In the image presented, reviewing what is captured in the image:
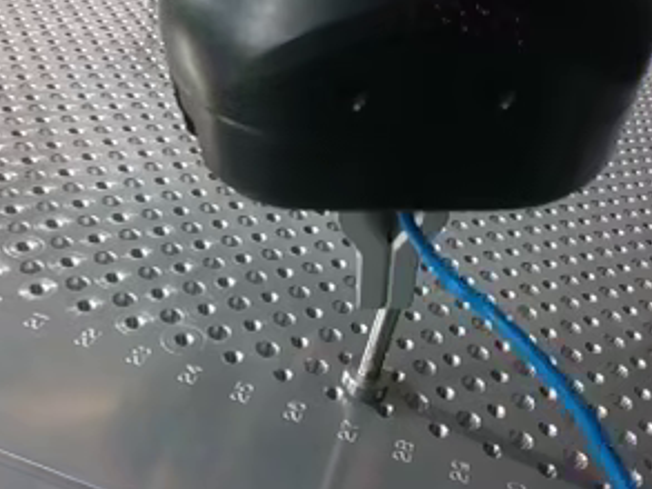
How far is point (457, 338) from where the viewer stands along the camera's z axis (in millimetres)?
287

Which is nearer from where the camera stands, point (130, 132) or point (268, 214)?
point (268, 214)

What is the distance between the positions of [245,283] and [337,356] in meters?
0.06

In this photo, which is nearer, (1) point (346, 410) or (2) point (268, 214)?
(1) point (346, 410)

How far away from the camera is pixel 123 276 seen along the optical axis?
278 mm

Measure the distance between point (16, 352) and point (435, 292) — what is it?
175 mm

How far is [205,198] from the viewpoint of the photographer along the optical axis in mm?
339

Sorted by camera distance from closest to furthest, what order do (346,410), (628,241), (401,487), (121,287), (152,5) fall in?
(401,487), (346,410), (121,287), (628,241), (152,5)

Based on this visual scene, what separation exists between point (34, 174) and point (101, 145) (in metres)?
0.04

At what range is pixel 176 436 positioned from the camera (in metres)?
0.22

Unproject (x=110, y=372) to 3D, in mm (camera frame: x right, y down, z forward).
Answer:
(-75, 45, 235)

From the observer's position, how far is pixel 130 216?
0.32m

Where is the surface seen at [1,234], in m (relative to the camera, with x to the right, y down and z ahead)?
(-0.135, -0.004, 0.285)

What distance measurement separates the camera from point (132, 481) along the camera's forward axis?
0.20 m

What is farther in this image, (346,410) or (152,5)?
(152,5)

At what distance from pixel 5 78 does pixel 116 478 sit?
29.2cm

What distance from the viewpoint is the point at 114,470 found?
20.3cm

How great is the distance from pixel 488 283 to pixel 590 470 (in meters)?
0.11

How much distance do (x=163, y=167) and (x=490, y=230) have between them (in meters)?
0.18

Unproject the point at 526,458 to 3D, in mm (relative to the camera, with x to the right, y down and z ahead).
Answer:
(72, 77, 239)

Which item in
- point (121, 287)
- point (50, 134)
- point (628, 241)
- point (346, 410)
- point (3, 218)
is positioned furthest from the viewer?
point (628, 241)

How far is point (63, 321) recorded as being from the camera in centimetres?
25.0

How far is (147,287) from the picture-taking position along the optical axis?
27.5 centimetres
